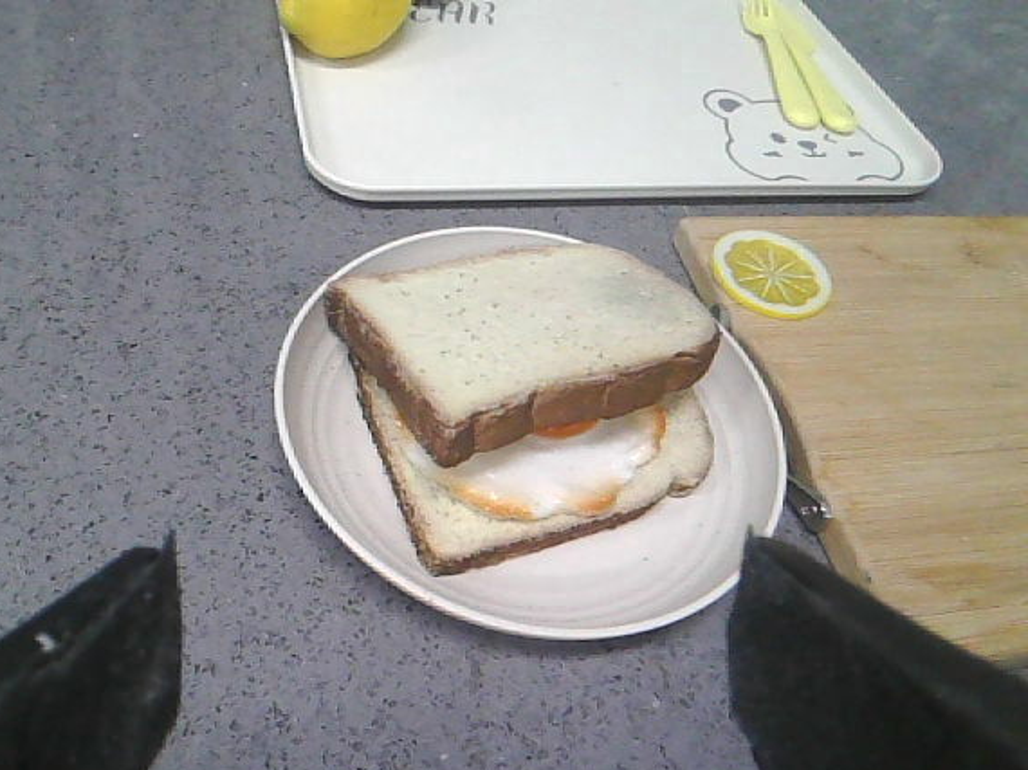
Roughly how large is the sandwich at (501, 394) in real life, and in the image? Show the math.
True size ~ 14.0 cm
Edge pixels: (371, 435), (715, 327)
Size in the image = sqrt((715 - 371)**2 + (435 - 327)**2) = 361 px
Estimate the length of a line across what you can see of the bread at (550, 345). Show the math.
True size ~ 13.6 cm
Edge pixels: (373, 375), (713, 319)
Size in the image = sqrt((713 - 373)**2 + (375 - 319)**2) = 345 px
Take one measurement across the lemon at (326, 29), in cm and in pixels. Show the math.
True size ~ 6.3 cm
Edge pixels: (287, 29), (397, 29)
Size in the image = 397 - 287 = 110 px
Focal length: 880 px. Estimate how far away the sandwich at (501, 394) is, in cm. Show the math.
Distance from the camera = focal length * true size / size in the image = 880 * 14.0 / 361 = 34.1 cm
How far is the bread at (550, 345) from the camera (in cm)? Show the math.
Distance from the camera = focal length * true size / size in the image = 880 * 13.6 / 345 = 34.7 cm
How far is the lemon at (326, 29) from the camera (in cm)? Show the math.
Distance from the camera = focal length * true size / size in the image = 880 * 6.3 / 110 = 50.4 cm
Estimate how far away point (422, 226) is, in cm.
43.9
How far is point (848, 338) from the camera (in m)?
0.41
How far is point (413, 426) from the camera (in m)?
0.32
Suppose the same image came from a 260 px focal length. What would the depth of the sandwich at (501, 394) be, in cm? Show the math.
Distance from the camera = focal length * true size / size in the image = 260 * 14.0 / 361 = 10.1 cm
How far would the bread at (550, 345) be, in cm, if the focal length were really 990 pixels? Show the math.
Distance from the camera = focal length * true size / size in the image = 990 * 13.6 / 345 = 39.0 cm
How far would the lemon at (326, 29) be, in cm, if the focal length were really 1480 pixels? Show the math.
Distance from the camera = focal length * true size / size in the image = 1480 * 6.3 / 110 = 84.8 cm
